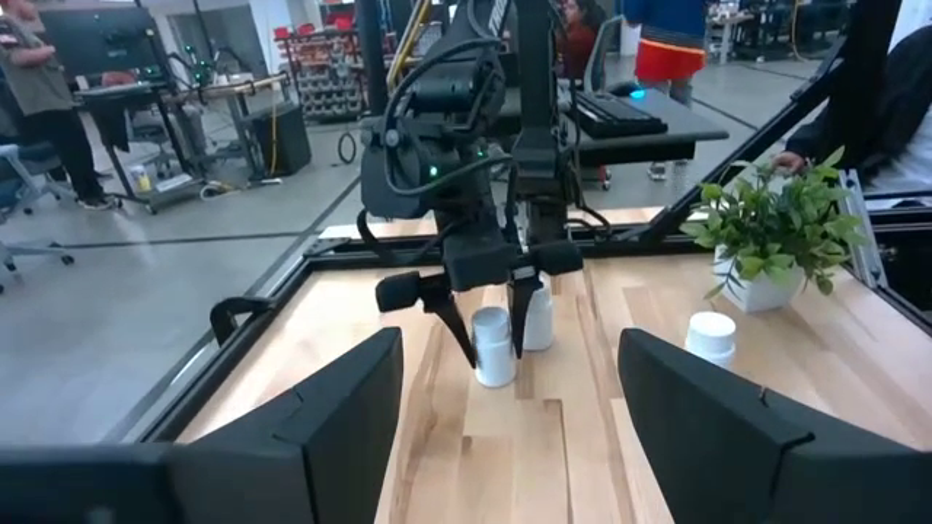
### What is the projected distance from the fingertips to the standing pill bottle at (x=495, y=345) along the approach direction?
~11.6 inches

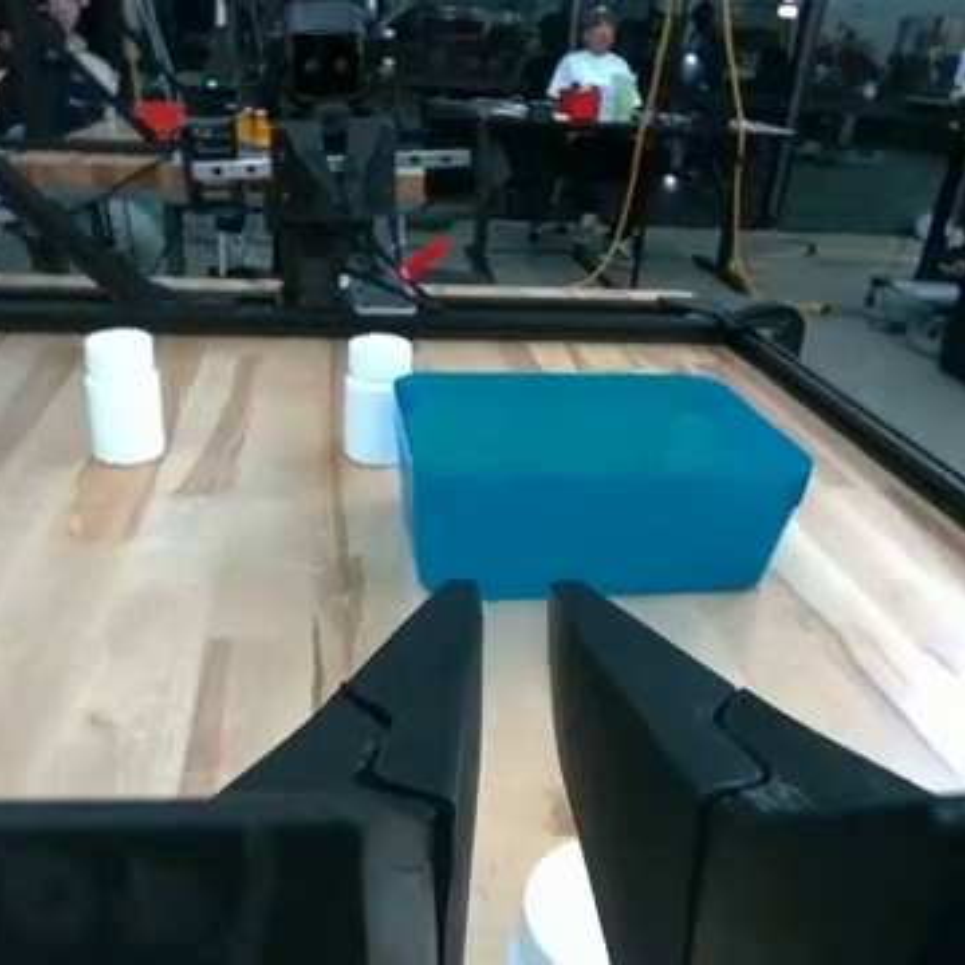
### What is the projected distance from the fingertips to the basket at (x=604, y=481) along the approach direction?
~10.3 inches

